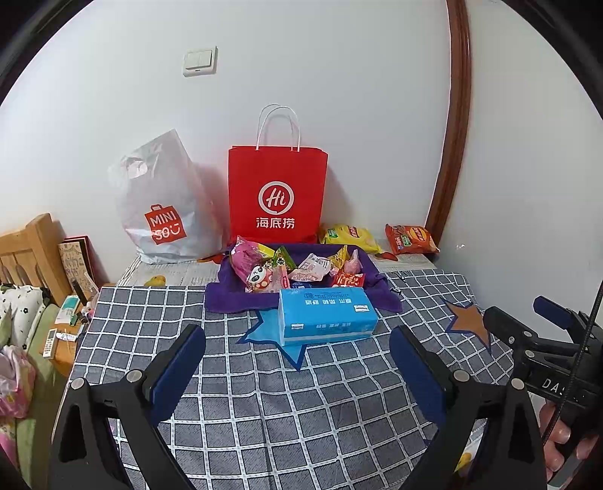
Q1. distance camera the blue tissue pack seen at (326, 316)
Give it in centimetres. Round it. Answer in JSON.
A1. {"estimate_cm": 35}

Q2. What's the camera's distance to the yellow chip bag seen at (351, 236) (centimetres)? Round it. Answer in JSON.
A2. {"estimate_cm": 65}

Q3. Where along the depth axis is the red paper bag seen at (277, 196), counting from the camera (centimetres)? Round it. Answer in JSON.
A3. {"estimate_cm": 53}

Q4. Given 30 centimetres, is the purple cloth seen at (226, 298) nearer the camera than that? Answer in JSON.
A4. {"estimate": false}

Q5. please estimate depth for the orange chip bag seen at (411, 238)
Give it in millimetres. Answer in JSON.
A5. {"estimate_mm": 691}

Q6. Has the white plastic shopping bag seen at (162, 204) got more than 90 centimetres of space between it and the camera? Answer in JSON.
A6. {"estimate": false}

